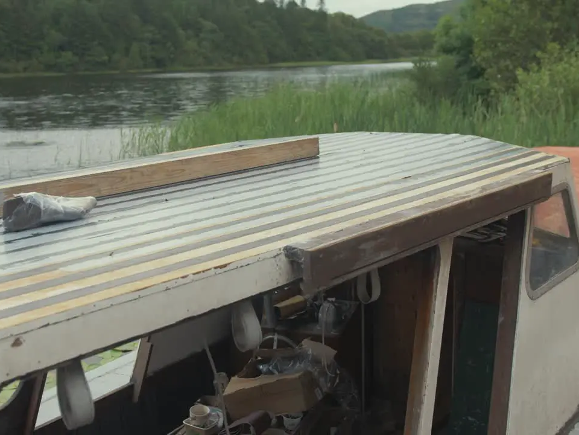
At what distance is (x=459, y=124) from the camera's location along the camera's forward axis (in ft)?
37.1

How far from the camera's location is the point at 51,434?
11.0ft

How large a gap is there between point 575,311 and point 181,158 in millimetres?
2031

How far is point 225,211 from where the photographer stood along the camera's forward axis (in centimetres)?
248

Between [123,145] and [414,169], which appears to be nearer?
[414,169]

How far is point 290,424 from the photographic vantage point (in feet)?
11.0

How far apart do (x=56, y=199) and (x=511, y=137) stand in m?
8.95

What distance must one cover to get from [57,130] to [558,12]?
14597 mm

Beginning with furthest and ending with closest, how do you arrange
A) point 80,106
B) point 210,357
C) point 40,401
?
point 80,106, point 40,401, point 210,357

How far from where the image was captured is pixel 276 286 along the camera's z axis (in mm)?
1906

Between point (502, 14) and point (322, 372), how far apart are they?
65.2ft

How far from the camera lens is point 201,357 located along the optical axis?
395 cm

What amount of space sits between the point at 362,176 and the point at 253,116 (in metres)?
10.2

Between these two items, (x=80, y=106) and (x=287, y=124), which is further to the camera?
(x=80, y=106)

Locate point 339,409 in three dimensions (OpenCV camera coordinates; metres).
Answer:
(0.23, 0.90, 3.43)

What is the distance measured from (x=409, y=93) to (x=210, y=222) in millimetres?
14742

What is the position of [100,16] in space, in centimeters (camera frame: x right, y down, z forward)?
(-1410, -1501, 5365)

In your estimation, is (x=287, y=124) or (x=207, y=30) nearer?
(x=287, y=124)

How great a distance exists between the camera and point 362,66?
64770 mm

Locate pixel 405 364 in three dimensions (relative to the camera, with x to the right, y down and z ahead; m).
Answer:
(0.57, 0.72, 3.62)

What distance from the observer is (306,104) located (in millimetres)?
13320

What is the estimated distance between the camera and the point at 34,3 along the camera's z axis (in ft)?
168

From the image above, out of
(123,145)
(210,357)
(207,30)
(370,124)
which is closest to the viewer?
(210,357)
